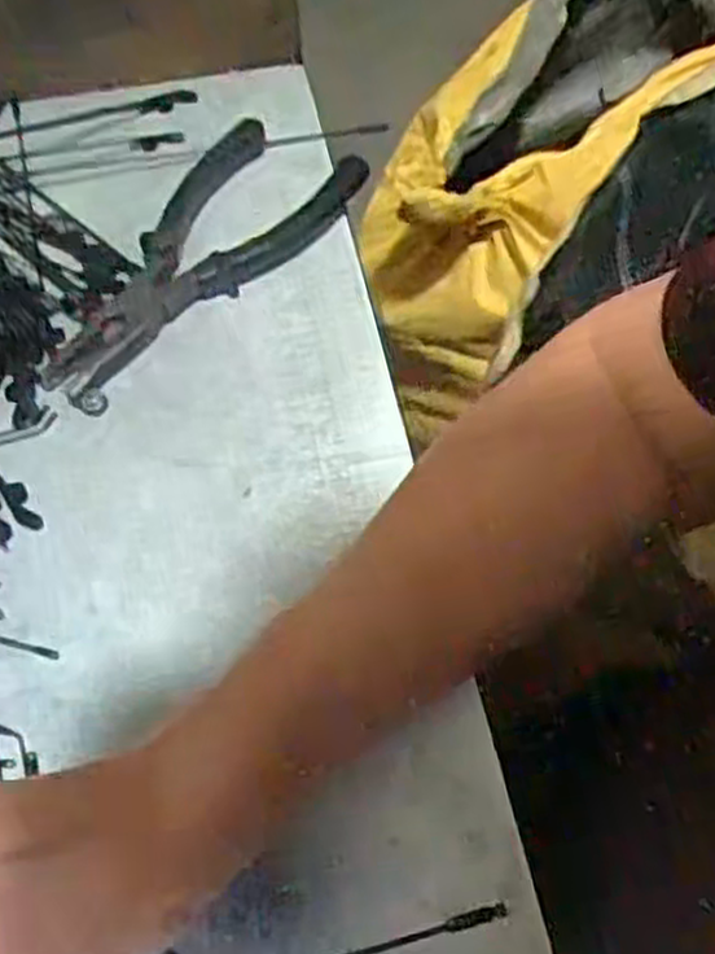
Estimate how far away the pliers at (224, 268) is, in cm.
46.0
